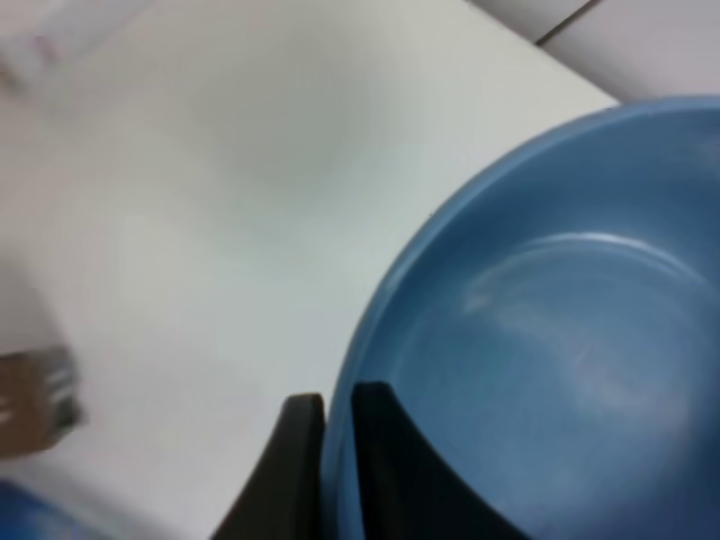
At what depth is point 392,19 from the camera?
1.123ft

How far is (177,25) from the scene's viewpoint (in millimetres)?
316

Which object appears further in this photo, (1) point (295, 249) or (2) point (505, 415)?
(1) point (295, 249)

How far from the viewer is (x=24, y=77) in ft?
0.984

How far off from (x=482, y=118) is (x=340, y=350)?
138mm

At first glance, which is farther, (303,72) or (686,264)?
(303,72)

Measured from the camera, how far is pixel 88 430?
0.967 feet

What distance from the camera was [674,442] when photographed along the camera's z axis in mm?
158

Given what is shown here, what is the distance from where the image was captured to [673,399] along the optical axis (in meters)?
0.158

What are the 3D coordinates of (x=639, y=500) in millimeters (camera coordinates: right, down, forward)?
(62, 52, 156)

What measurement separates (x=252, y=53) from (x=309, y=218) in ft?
0.269

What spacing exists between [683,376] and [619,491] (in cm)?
3.0

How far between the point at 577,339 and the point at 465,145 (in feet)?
0.677

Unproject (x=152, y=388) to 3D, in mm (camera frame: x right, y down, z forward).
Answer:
(-92, 52, 302)

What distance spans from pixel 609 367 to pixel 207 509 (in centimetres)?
20.9

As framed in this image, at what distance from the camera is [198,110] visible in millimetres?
316

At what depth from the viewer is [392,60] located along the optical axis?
0.341m

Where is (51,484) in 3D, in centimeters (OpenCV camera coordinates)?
(-13.0, 8.9, 29.0)

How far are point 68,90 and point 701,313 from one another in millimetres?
268

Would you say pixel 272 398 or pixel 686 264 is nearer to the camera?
pixel 686 264

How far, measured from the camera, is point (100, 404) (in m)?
0.297
